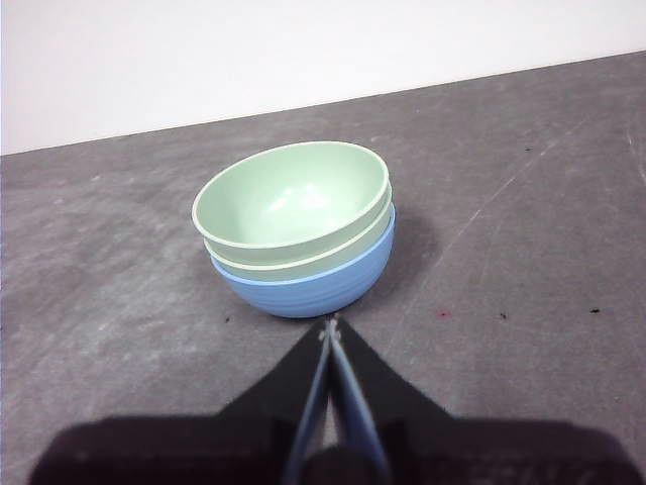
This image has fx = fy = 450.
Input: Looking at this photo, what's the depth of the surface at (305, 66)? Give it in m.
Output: It's roughly 0.724 m from the lens.
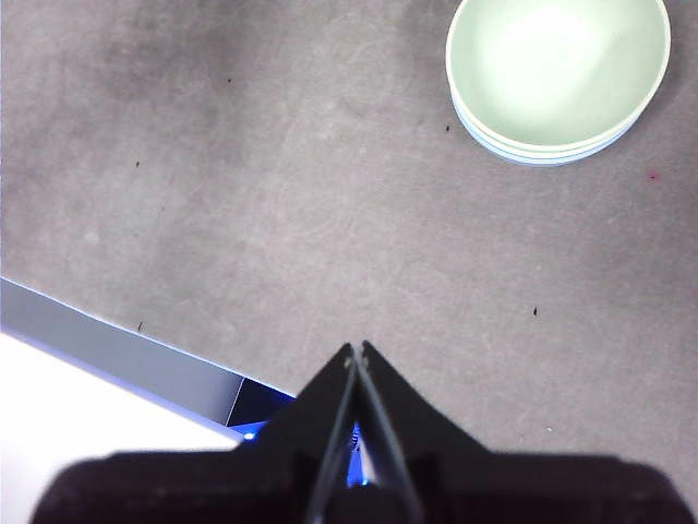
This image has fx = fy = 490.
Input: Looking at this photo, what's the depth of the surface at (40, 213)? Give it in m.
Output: It's roughly 0.496 m from the lens.
